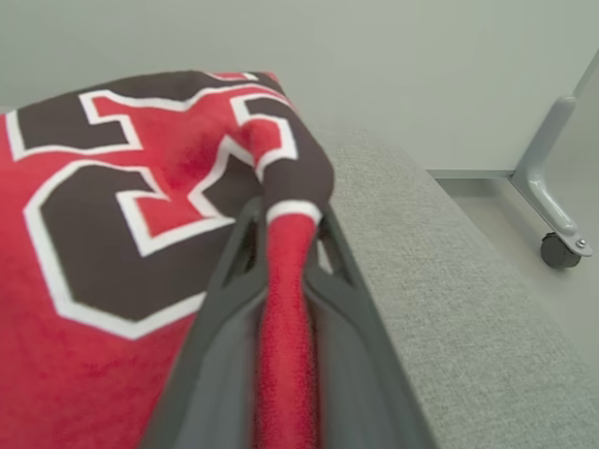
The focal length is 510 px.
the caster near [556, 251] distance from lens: 95.9 cm.
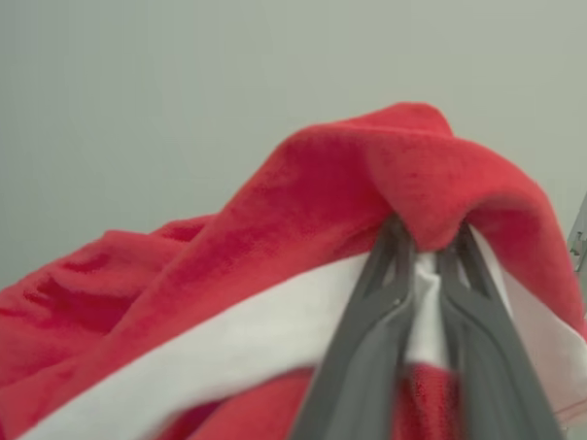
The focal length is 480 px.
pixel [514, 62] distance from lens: 58.3 cm.
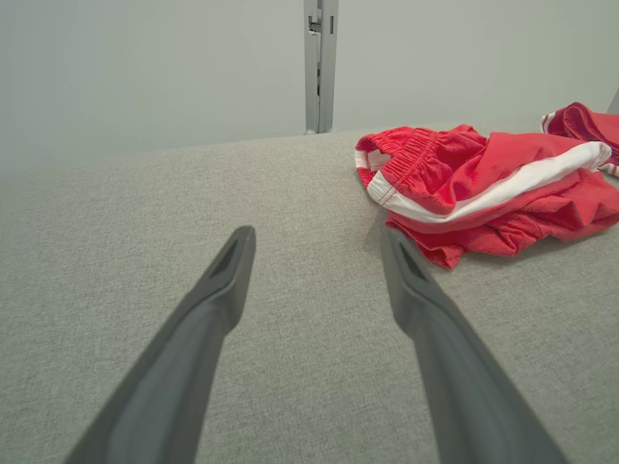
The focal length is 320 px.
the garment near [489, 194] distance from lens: 22.7 cm.
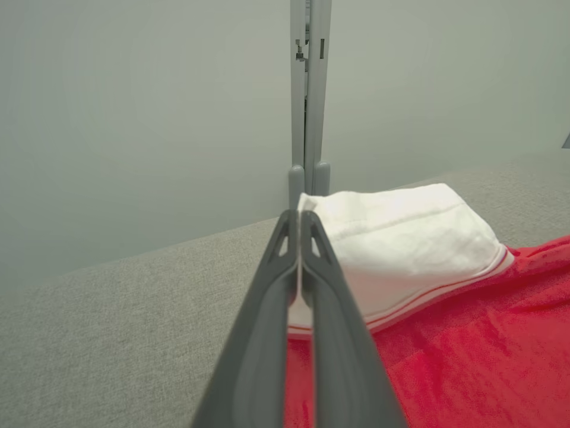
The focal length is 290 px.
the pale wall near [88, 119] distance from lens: 48.0 cm.
